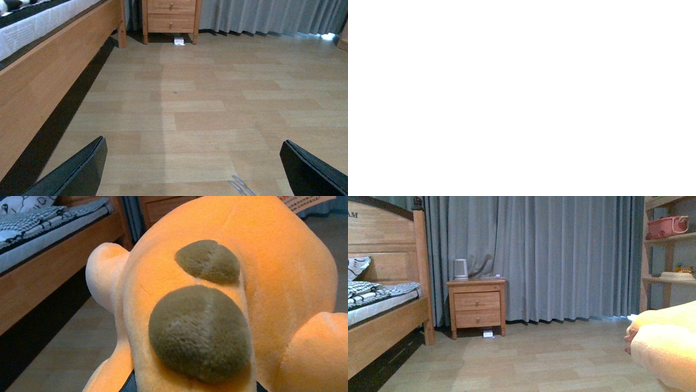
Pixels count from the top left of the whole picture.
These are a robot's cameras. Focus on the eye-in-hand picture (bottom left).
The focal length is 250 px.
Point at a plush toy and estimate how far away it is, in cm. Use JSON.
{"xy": [223, 249], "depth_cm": 7.3}
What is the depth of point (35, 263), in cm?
103.0
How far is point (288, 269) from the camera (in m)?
0.113
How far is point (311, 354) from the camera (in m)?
0.105
